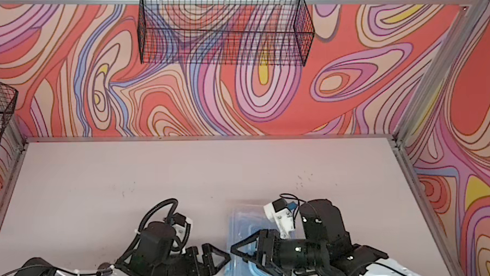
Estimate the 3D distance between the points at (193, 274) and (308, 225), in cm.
25.5
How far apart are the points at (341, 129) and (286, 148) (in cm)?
21.1
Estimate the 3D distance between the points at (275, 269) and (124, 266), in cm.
28.1
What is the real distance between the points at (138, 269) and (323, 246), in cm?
33.3
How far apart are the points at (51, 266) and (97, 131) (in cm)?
79.2
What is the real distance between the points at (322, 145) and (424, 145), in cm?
28.6
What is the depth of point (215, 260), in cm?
83.6
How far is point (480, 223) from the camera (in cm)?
93.8
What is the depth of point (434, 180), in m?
1.122
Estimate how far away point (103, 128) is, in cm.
125.8
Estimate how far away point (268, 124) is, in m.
1.257
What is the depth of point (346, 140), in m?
1.276
